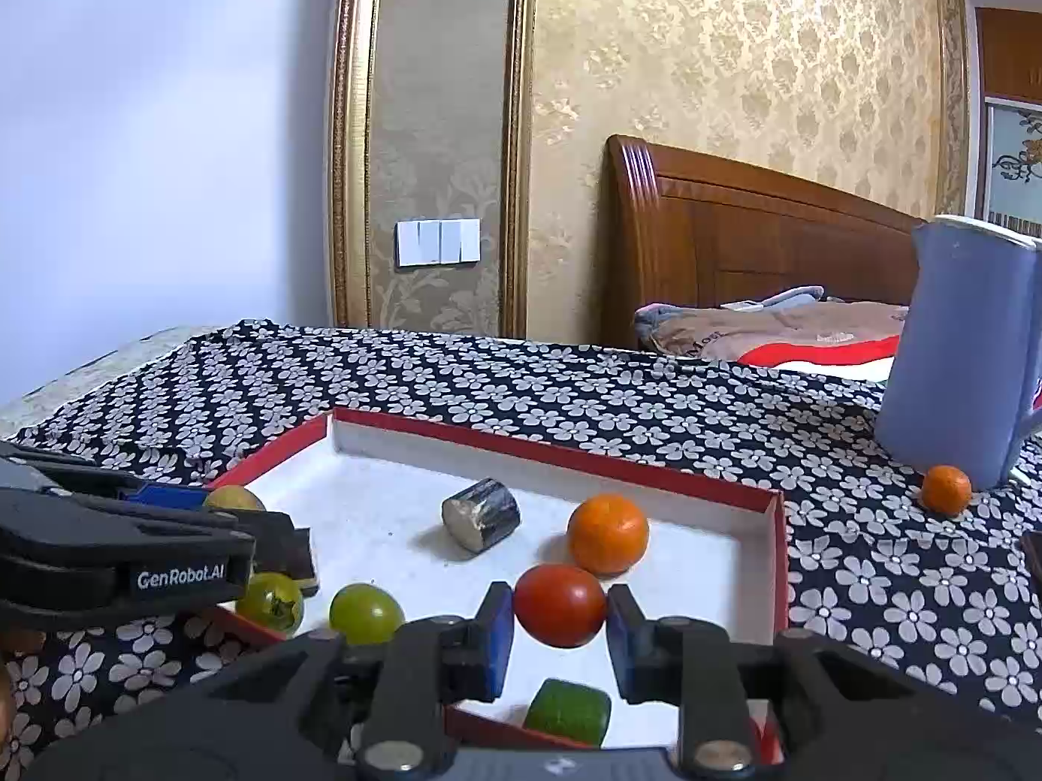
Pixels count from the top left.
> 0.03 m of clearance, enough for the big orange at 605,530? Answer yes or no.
No
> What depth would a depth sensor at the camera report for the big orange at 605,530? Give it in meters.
0.28 m
